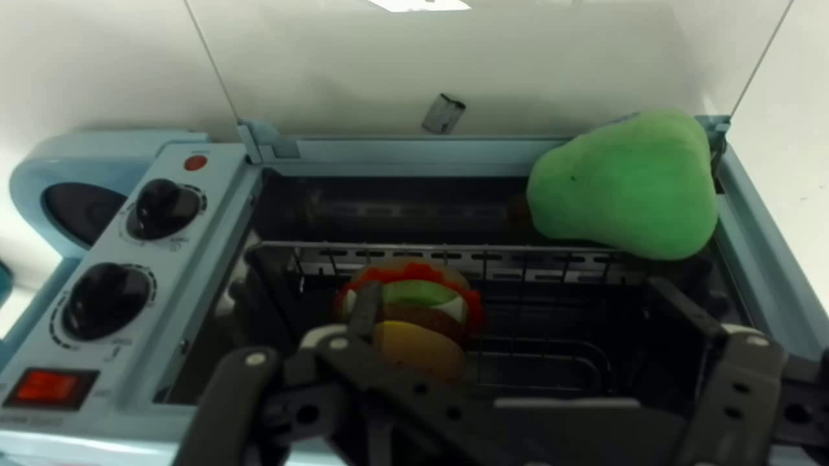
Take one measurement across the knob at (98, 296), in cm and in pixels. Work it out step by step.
Actual size ≈ 2.8 cm
Edge pixels: (79, 280), (128, 322)
Size in pixels = sqrt((128 - 79)^2 + (322 - 280)^2) = 65 px
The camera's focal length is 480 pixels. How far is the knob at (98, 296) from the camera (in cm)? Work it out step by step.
Depth = focal length * actual size / size in pixels = 480 * 2.8 / 65 = 20.7 cm
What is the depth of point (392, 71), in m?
0.266
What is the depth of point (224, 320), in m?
0.235
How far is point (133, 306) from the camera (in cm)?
20.9
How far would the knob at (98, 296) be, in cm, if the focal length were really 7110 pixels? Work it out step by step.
Depth = focal length * actual size / size in pixels = 7110 * 2.8 / 65 = 306.3 cm
